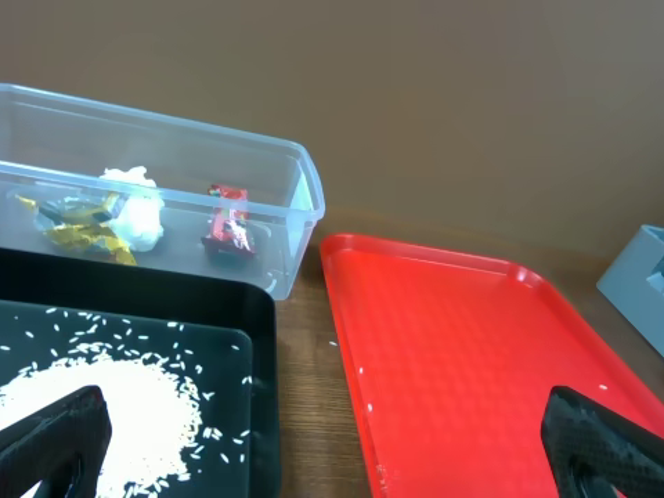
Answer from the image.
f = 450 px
> Which of the spot at pixel <451, 230> and the spot at pixel <100, 404> is the camera farther from?
the spot at pixel <451, 230>
> Answer this for the image: the spot at pixel <195, 375> closer to the camera than the spot at pixel <79, 159>? Write 1 for yes and 0 for no.
1
> What's the camera's distance to the spot at pixel <589, 403>?
0.082 m
> Camera-to-spot at pixel <158, 154> range?
0.481 m
> What's the z-distance of the spot at pixel <638, 40> from the camera?
0.562 m
> The spot at pixel <158, 154> to the spot at pixel <451, 230>, how far?
0.412 m
